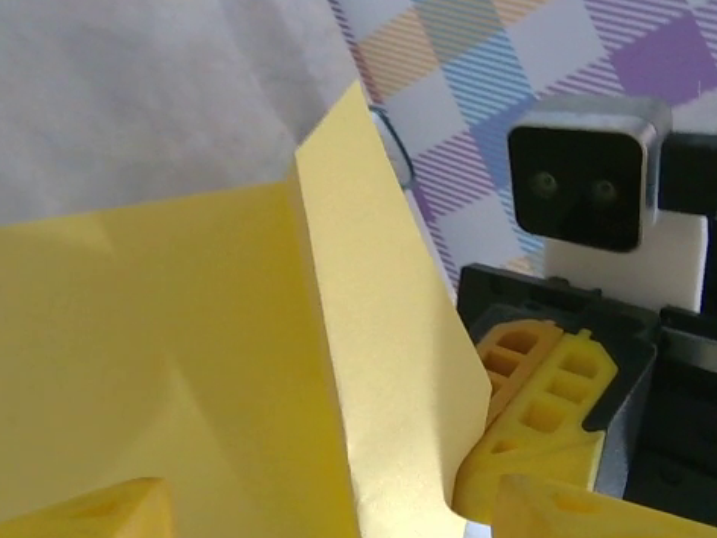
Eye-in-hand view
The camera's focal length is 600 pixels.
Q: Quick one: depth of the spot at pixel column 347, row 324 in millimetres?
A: about 107 mm
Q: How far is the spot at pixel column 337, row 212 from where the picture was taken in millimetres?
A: about 97 mm
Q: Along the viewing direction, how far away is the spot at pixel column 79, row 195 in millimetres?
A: about 306 mm
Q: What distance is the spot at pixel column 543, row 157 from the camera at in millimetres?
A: about 188 mm
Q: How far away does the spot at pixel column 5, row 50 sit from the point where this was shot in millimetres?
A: about 300 mm
